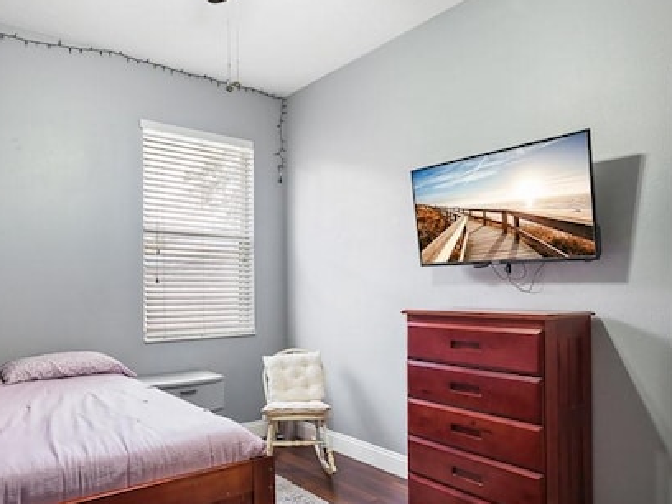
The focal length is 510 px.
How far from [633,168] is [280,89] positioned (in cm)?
283

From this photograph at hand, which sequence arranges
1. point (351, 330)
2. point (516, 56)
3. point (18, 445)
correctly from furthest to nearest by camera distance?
point (351, 330), point (516, 56), point (18, 445)

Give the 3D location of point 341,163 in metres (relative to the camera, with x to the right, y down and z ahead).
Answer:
(0.03, -0.67, 3.92)

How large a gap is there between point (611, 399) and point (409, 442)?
97 centimetres

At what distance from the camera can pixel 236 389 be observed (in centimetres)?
403

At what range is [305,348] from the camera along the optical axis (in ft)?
13.8

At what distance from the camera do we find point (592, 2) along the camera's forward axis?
257cm

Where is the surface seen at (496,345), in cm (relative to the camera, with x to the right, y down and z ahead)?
(72, 43, 236)

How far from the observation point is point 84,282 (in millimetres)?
3349

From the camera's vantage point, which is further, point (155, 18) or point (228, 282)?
point (228, 282)

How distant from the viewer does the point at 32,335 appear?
3110mm

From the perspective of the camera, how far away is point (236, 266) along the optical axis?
4.15m

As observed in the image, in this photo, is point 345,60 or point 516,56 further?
point 345,60

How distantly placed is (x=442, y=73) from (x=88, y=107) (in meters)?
2.37

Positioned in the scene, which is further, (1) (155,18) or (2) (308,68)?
(2) (308,68)

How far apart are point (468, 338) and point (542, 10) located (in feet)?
5.64

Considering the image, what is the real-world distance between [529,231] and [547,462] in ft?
3.47

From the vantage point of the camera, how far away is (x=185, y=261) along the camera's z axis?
3864 mm

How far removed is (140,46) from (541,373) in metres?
3.21

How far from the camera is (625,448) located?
7.74 ft

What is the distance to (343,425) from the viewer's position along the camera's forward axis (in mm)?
3787

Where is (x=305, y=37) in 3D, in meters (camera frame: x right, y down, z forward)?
(-0.22, -1.42, 3.44)

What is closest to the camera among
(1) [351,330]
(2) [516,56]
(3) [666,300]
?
(3) [666,300]
